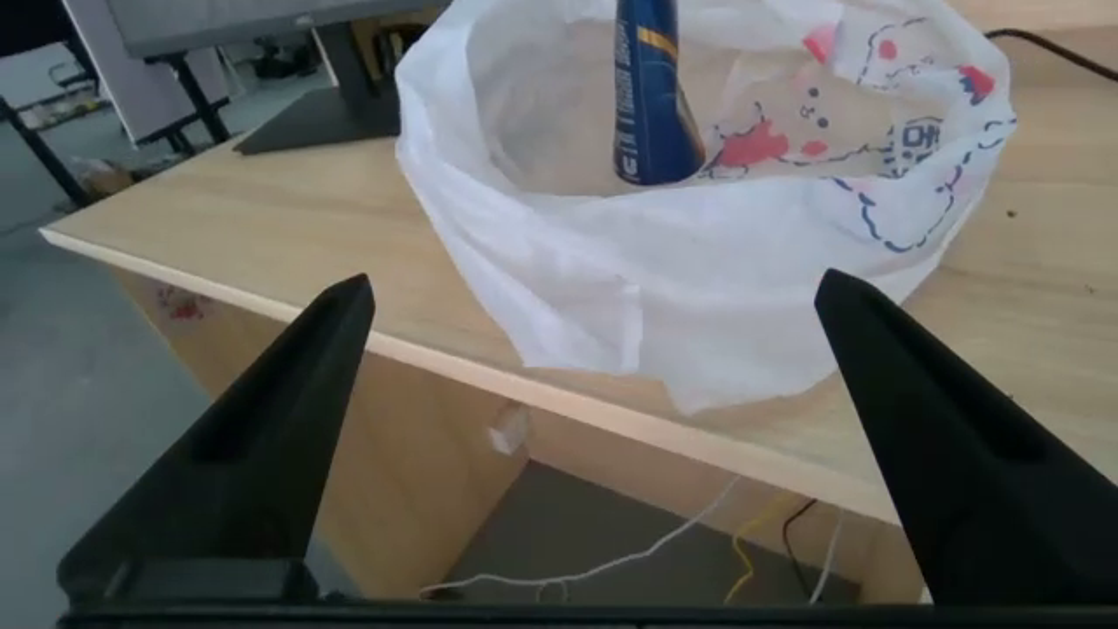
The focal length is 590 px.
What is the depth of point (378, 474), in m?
0.993
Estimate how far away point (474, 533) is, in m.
1.249
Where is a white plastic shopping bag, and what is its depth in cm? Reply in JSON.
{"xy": [701, 299], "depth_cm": 23.3}
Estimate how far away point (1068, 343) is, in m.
0.232
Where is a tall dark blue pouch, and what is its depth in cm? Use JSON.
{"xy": [650, 88], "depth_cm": 30.3}
